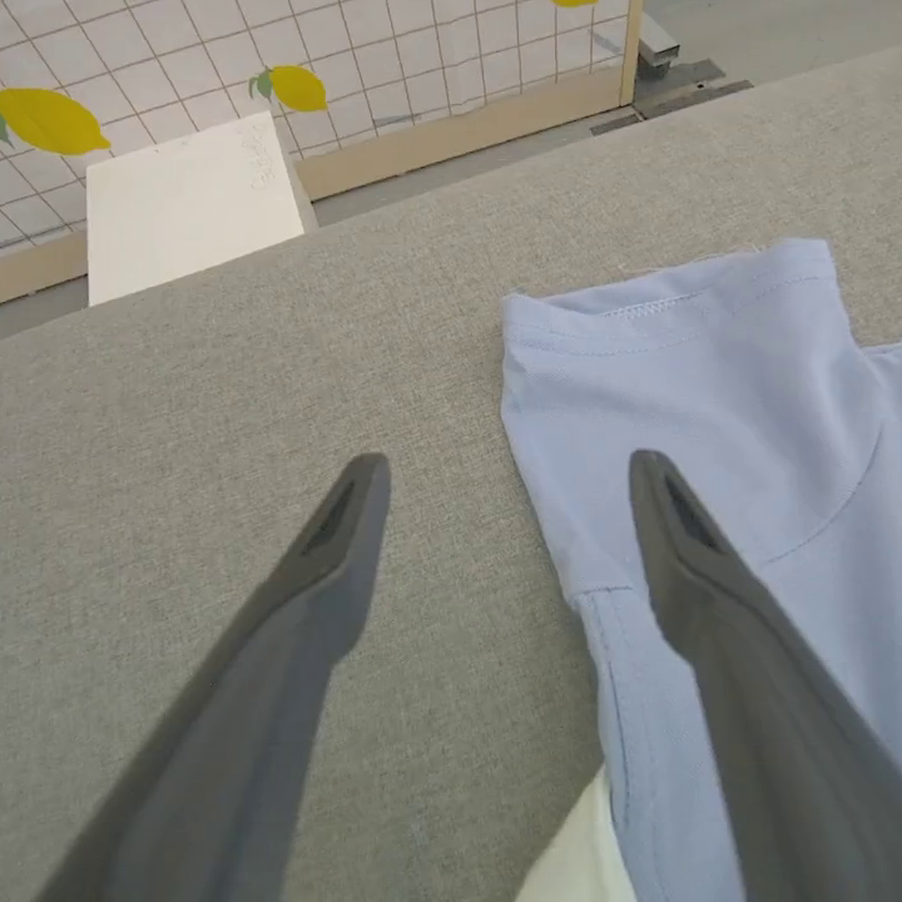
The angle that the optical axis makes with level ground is 60°.
